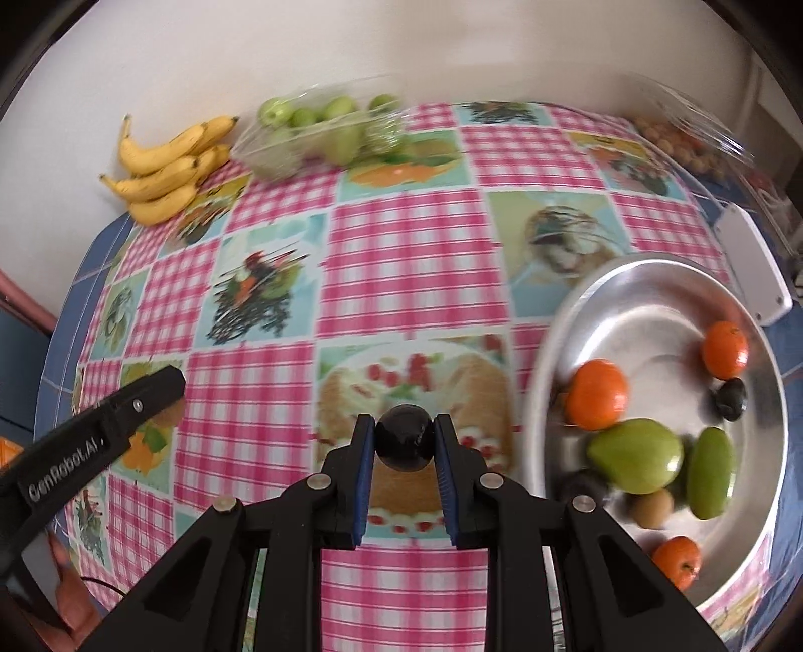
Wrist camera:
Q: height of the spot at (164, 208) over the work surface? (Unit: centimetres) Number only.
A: 1.9
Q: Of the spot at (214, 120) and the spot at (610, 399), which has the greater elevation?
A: spot at (214, 120)
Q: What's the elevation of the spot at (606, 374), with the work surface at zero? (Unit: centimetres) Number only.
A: 3.3
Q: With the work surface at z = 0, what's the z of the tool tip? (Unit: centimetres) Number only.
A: 4.0
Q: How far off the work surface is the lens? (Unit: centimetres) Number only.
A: 17.2
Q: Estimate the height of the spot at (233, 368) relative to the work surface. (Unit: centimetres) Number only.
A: 0.0
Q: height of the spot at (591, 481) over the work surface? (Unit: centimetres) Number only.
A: 2.2
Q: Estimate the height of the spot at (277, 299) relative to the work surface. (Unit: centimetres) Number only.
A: 0.0
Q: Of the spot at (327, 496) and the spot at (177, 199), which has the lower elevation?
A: spot at (177, 199)
